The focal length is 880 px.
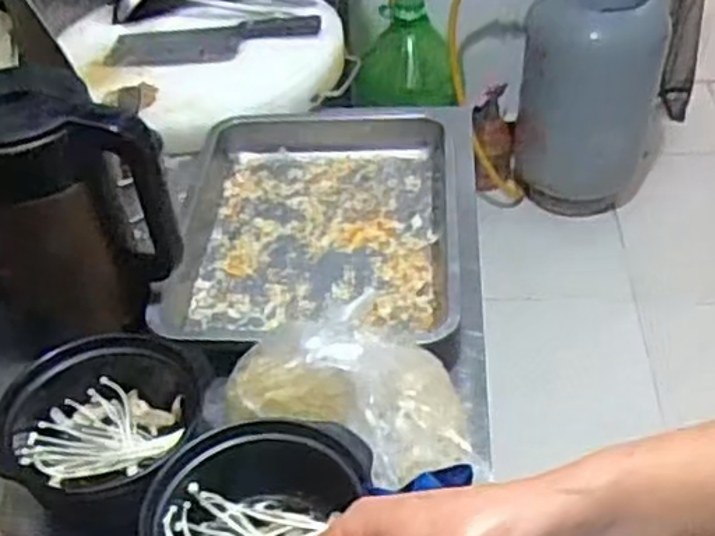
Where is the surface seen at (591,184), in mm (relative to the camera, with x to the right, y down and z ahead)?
(596, -210, 2265)

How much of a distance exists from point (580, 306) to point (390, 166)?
1060 millimetres

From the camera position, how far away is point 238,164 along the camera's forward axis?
105.8cm

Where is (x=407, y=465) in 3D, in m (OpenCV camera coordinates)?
(0.038, 0.150, 0.657)

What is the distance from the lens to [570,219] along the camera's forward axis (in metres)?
2.129

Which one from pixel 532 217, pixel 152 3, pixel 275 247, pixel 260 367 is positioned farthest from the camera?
pixel 532 217

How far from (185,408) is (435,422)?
0.227m

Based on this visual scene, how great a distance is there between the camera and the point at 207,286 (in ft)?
2.955

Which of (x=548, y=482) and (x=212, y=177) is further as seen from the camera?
(x=212, y=177)

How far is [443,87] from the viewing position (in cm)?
217.5

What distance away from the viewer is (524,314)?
1985 millimetres

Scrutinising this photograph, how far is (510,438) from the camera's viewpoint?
2034 mm

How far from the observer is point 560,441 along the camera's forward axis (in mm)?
2032

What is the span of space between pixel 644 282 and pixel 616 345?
157 millimetres

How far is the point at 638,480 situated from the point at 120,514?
0.468 meters

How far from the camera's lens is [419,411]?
26.90 inches

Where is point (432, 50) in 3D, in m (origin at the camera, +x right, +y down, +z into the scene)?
(0.173, -0.500, 2.072)

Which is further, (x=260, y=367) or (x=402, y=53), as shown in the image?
(x=402, y=53)

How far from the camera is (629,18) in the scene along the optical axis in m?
1.922

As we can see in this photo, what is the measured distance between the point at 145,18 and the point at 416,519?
1072 millimetres

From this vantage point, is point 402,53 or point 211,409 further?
point 402,53

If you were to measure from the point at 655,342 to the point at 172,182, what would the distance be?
1329mm

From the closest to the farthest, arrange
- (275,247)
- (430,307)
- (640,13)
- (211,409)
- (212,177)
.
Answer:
(211,409) → (430,307) → (275,247) → (212,177) → (640,13)
